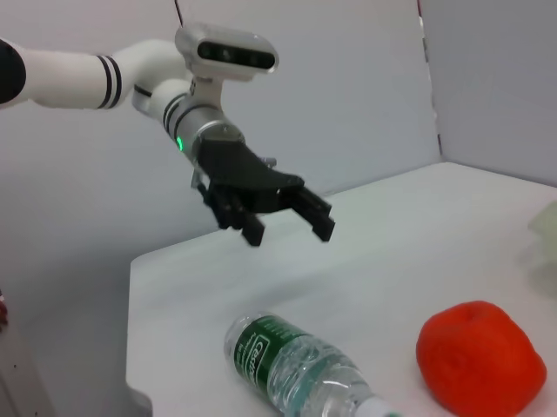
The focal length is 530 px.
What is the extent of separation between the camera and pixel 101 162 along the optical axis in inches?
33.62

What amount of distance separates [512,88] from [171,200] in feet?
1.842

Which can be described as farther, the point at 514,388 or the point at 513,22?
the point at 513,22

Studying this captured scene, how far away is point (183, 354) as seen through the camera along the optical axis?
540mm

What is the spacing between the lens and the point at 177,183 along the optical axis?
2.938 ft

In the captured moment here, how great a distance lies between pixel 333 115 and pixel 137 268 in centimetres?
42.5

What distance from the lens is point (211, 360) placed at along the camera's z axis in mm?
518

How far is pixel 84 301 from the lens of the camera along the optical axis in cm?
90.0

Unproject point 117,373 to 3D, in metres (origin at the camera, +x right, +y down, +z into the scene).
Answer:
(-0.295, 0.290, 0.942)

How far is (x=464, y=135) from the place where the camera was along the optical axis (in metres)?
0.920

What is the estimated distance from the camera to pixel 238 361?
0.434 m

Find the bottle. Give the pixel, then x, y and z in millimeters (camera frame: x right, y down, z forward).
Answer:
[300, 370], at (12, 114, 373)

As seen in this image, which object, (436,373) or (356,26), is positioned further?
(356,26)

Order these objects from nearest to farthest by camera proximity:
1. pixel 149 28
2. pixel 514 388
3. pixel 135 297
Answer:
pixel 514 388
pixel 135 297
pixel 149 28

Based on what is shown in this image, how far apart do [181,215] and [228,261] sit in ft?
0.608

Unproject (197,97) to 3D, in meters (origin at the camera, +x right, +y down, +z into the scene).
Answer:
(-0.087, -0.112, 0.527)

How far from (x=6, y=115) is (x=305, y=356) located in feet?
2.152

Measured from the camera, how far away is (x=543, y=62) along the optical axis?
0.703 metres
